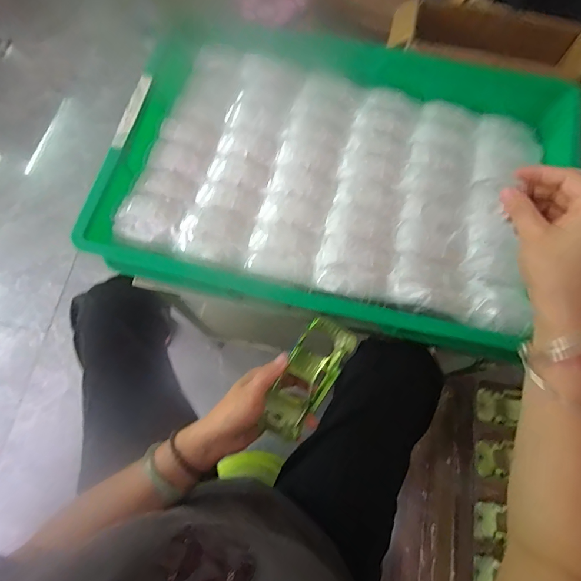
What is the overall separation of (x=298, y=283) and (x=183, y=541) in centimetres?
26.3

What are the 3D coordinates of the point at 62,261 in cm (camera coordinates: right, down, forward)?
(-60.7, -7.9, 102.6)

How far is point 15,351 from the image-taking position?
3.145 feet

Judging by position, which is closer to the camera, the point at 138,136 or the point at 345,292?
the point at 345,292

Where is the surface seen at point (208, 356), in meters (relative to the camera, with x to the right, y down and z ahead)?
(-0.201, 0.163, 0.941)

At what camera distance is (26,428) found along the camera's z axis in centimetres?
90.9

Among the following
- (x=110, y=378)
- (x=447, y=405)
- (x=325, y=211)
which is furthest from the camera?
(x=447, y=405)

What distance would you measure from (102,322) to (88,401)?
0.388 ft

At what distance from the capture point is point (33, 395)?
92.5 centimetres

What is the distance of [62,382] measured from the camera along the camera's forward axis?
3.029 feet

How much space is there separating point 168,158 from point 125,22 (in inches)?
40.24

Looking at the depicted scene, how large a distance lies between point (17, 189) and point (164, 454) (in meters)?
1.057

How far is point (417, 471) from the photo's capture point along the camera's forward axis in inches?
29.86

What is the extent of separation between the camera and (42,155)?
1129mm

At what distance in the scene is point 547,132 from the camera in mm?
496

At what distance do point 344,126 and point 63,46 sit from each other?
1.180 meters

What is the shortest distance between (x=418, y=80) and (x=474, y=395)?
472 mm

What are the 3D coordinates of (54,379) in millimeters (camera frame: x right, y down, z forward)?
(-572, 217, 930)

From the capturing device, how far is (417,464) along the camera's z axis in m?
0.767

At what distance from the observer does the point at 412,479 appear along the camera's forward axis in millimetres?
776

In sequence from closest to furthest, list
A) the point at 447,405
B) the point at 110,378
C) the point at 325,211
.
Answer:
the point at 325,211
the point at 110,378
the point at 447,405

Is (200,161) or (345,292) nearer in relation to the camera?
(345,292)

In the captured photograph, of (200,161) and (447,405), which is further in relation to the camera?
(447,405)
